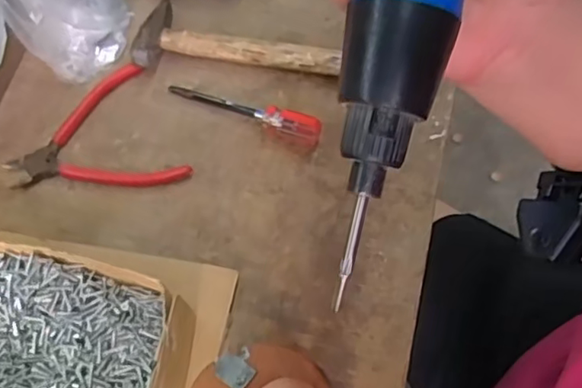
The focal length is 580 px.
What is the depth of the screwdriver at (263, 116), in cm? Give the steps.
Edge pixels: (170, 86), (320, 135)
Actual size across the view ≈ 12.9 cm
Size in the image = √((320 - 170)² + (135 - 86)²) = 158 px
Distance from the camera = focal length × actual size / size in the image = 580 × 12.9 / 158 = 47.4 cm
